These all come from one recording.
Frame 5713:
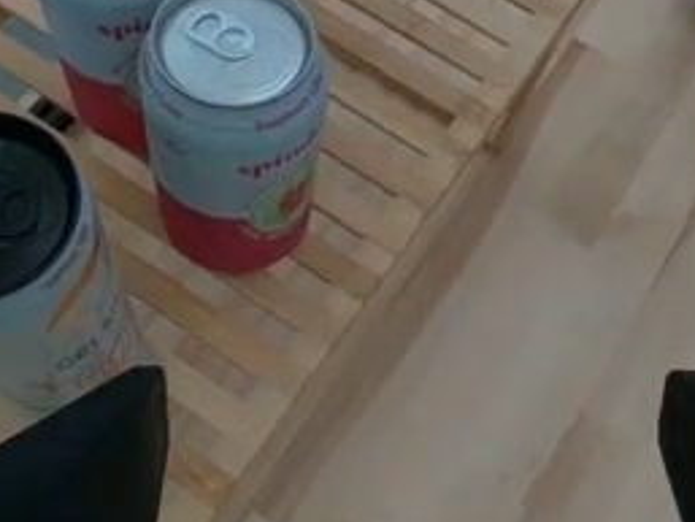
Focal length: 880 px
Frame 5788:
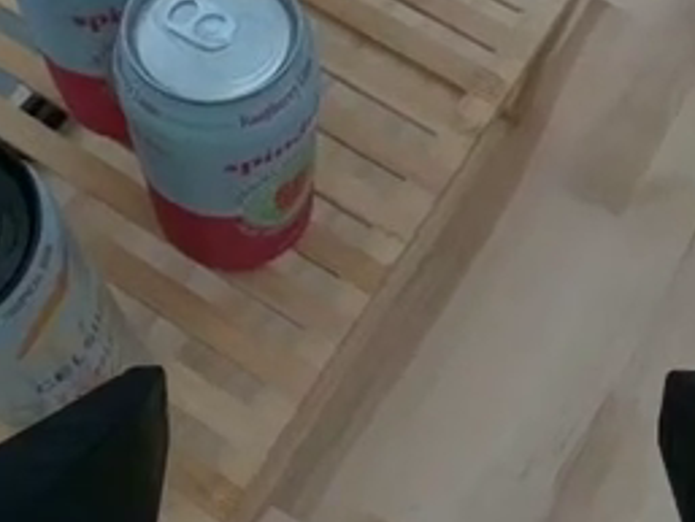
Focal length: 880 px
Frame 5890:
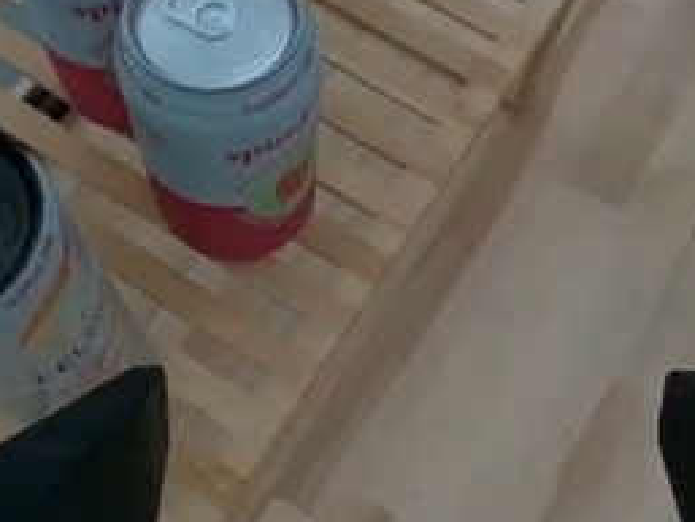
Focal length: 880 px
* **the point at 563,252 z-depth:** 0.551 m
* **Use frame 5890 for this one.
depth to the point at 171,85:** 0.256 m
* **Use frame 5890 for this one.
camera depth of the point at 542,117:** 0.585 m
